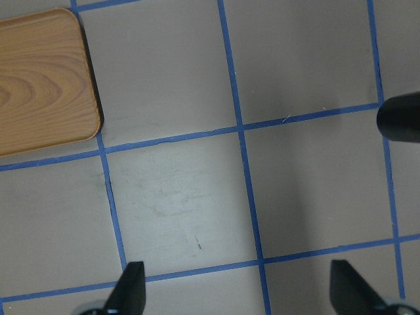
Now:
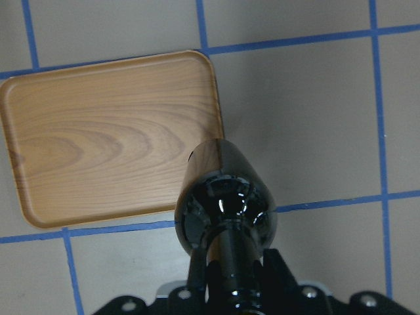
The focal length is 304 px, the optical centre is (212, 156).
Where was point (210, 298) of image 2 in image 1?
out of view
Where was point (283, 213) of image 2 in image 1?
[152, 146]
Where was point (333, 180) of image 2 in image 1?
[193, 115]
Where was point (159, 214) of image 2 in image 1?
[44, 152]
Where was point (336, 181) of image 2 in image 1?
[196, 116]
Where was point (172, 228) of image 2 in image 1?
[55, 164]
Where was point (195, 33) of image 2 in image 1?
out of view
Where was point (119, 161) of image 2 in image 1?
[8, 107]
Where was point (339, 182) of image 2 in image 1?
[199, 117]
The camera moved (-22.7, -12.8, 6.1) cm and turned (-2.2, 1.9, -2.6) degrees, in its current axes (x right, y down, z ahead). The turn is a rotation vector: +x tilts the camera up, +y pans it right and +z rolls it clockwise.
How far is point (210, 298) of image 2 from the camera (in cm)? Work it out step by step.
In image 1: out of view, so can't triangulate
Depth by eye ≈ 12.4 cm
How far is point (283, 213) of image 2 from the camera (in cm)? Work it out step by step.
In image 1: (152, 146)
Lens distortion: small
With the camera's turn undone = (152, 146) rotated by (2.2, -1.9, 2.6) degrees = (142, 131)
Shift in x = 142 - 283 = -141 px
Pixels from centre = 142 - 212 = -70 px
Depth = (focal length * move right - pixels from centre * move ahead) / shift = (304 * (-22.7) - (-70) * 6.1) / (-141) = (-6900.8 - (-427)) / (-141) = -6473.8 / (-141) = 45.9 cm
